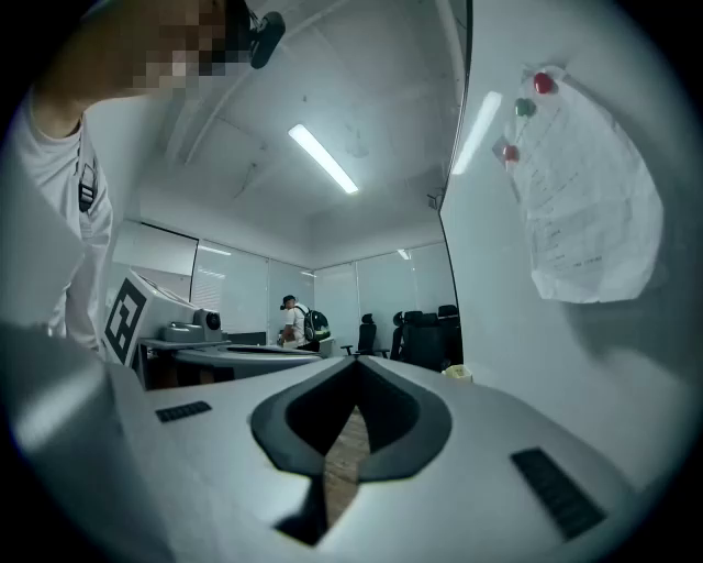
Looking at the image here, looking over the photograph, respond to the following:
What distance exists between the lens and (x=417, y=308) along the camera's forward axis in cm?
277.7

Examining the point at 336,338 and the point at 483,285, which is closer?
the point at 483,285

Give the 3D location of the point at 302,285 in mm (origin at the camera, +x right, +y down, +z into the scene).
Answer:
(-1153, 169, 3543)

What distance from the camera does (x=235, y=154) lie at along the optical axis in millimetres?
1825

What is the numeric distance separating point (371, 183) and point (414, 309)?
2.47m

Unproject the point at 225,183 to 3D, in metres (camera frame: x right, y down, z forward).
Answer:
(-2.273, -1.663, 2.243)

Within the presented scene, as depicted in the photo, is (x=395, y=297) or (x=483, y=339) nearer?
(x=483, y=339)

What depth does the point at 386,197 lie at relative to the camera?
3.20 m

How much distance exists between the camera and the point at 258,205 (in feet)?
9.23

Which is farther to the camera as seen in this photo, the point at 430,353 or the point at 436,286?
the point at 436,286

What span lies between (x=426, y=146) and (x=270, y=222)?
3100 mm

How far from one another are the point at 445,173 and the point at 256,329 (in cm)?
394.3

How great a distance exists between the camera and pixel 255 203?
2751 millimetres

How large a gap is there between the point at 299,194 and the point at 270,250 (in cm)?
125.4

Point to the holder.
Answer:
(455,374)

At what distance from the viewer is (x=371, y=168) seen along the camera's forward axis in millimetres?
2549

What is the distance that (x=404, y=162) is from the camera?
2.39 meters

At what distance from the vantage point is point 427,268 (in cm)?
278.0
